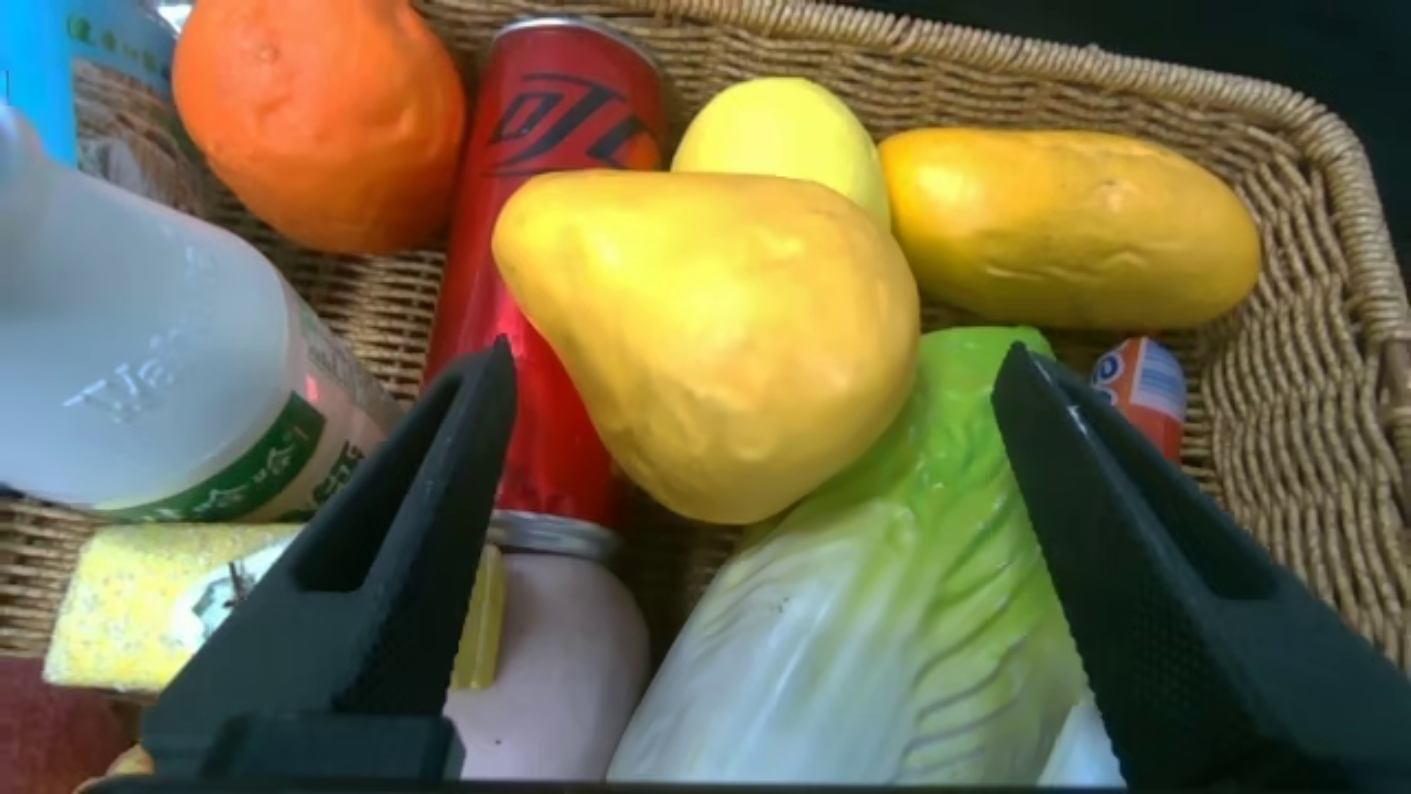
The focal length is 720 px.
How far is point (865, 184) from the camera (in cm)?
18.8
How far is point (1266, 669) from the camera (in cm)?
7.1
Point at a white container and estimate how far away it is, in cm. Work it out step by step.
Location: (192, 409)
Edge pixels: (62, 501), (217, 229)
Size in the image = sqrt((217 - 62)**2 + (501 - 229)**2) = 313 px
Physical size ~ 4.7 cm
Distance = focal length * physical size / size in the image = 720 * 4.7 / 313 = 10.8 cm
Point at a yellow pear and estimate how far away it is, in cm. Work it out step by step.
Location: (713, 287)
Edge pixels: (644, 172), (830, 472)
Size in the image = sqrt((830 - 644)**2 + (472 - 172)**2) = 353 px
Physical size ~ 6.8 cm
Distance = focal length * physical size / size in the image = 720 * 6.8 / 353 = 13.9 cm
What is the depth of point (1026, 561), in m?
0.14
